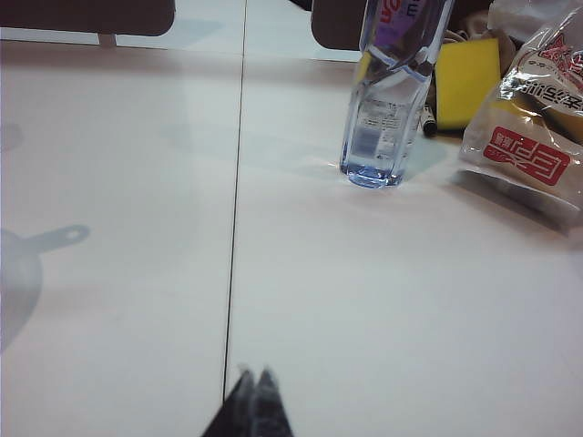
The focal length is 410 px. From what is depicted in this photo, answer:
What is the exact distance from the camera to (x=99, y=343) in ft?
0.752

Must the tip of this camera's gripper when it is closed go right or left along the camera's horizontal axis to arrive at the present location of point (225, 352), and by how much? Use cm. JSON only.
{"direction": "left", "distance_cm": 3.1}

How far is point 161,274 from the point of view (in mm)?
273

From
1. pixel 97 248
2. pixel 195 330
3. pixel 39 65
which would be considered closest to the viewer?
pixel 195 330

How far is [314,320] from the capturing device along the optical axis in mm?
255

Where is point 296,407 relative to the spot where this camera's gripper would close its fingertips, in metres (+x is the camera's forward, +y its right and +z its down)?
(0.115, 0.009, 0.059)

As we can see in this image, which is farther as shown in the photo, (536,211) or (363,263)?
(536,211)

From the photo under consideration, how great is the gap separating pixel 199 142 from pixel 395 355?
0.282 meters

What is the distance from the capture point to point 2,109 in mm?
433

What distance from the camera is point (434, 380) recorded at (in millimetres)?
231

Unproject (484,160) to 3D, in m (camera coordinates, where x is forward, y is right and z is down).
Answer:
(0.374, 0.169, -0.051)

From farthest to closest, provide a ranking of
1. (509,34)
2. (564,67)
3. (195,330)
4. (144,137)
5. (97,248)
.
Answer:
(509,34) → (144,137) → (564,67) → (97,248) → (195,330)

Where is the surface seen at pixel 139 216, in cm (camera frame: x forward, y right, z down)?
(31.8, -12.0, -0.1)

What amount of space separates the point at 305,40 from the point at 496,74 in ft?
1.240

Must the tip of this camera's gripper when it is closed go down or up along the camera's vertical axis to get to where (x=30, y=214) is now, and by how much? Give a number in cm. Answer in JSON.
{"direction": "up", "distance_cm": 3.9}

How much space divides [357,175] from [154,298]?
0.211 metres

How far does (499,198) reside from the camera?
0.385 m

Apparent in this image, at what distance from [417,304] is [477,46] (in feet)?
1.126

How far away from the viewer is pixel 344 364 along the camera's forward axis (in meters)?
0.233

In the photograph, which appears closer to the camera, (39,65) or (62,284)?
(62,284)

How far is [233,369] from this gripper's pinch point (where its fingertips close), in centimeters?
13.9

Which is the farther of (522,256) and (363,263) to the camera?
(522,256)

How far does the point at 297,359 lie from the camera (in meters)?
0.232

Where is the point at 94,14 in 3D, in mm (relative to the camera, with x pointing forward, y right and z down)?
(575, -280, -281)

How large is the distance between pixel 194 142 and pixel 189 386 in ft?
0.863

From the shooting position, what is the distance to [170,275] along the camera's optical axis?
0.273 metres

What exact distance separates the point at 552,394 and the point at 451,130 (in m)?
0.336
